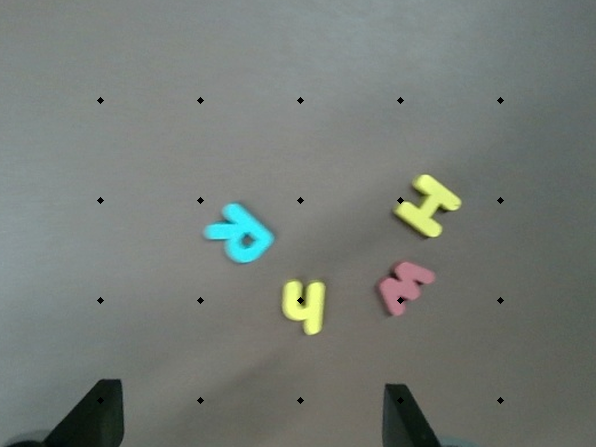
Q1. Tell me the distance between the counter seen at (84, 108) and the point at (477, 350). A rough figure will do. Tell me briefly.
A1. About 289mm.

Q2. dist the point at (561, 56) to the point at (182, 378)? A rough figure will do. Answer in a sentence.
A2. My estimate is 310mm.

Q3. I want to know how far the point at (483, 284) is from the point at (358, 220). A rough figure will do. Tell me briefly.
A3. Close to 96mm.

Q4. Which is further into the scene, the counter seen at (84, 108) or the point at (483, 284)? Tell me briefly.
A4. the point at (483, 284)

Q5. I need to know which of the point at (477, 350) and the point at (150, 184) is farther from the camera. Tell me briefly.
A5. The point at (477, 350), by depth.

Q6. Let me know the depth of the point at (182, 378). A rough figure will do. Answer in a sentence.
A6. That's 273mm.

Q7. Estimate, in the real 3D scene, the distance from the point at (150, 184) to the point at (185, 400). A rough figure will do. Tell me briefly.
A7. Around 137mm.

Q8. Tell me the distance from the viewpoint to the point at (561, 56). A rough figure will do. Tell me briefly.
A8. Around 282mm.

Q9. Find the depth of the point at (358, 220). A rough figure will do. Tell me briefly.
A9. 277mm or so.

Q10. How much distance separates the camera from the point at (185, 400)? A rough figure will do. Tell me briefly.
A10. Somewhere near 275mm.

